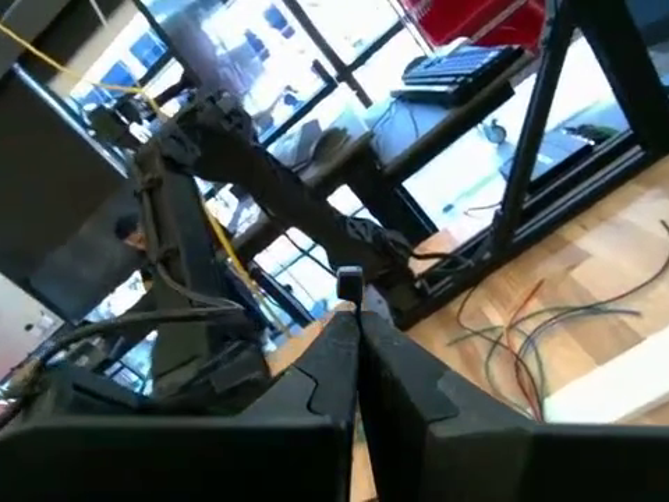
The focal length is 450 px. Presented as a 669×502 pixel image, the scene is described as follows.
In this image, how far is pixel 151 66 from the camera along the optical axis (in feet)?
9.52

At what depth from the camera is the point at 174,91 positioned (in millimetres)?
1074

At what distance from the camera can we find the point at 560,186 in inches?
24.39

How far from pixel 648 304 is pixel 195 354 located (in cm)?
41.3

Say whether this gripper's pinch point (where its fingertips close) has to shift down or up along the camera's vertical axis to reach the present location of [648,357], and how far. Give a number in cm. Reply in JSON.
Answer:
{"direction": "down", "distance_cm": 7.1}

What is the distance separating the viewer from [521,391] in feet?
1.49

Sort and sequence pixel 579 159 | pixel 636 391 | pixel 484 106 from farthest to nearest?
pixel 484 106 → pixel 579 159 → pixel 636 391

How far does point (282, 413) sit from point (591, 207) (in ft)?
2.06

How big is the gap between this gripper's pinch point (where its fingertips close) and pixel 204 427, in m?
0.08

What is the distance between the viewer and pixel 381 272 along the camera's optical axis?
1.987 ft

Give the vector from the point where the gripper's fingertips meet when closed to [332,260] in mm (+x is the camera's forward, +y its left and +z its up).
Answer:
(455, 9, 9)

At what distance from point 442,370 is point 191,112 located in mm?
382

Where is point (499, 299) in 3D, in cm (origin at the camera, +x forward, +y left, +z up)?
(57.0, -20.5, -6.0)

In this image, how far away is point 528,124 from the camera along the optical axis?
550 millimetres

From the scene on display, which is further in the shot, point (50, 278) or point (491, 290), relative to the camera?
point (50, 278)

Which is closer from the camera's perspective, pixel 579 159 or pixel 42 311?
pixel 579 159

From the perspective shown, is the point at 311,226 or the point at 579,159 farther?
the point at 579,159

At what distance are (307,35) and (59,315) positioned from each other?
8.818ft

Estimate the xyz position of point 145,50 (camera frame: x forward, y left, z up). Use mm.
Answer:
(2858, 1220, 1290)

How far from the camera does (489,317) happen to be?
0.56m

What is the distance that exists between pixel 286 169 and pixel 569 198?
1.239 feet

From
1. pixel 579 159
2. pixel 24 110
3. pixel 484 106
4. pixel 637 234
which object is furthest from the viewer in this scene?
pixel 24 110

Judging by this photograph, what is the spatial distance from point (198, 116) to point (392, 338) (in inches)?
14.24

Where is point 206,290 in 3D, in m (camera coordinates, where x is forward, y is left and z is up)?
(0.333, 0.096, -0.030)

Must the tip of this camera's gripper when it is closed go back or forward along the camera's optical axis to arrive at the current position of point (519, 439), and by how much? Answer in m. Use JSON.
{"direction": "back", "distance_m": 0.070}

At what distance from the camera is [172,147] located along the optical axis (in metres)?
0.38

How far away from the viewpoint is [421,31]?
264.7 centimetres
